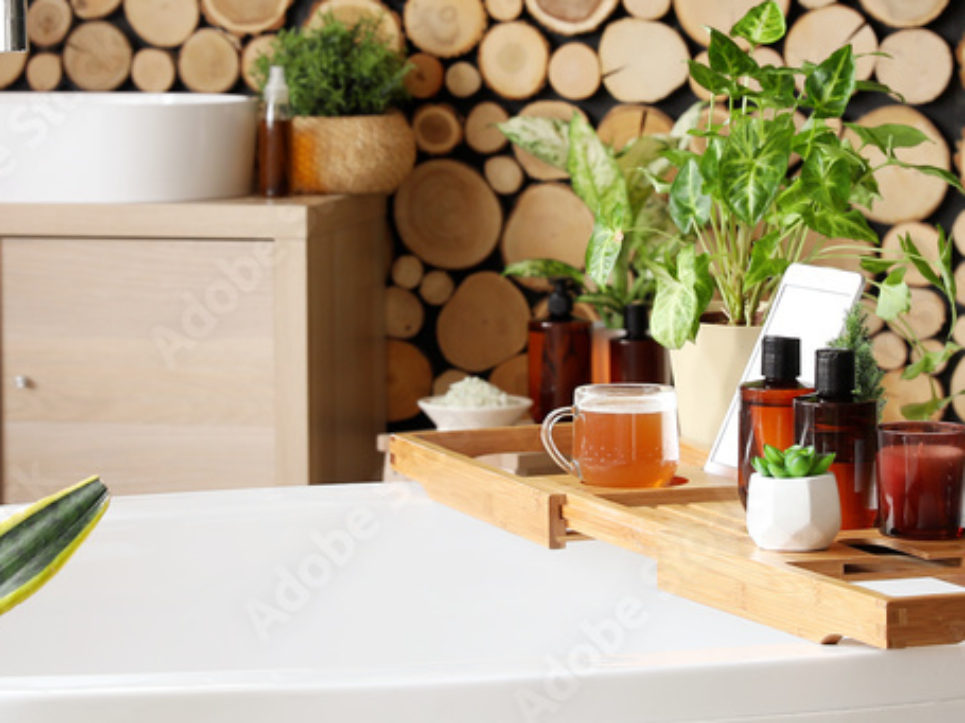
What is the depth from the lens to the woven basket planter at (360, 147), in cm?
301.2
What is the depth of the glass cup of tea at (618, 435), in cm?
181.4
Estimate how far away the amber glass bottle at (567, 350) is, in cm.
276.0
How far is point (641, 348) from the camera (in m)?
2.389
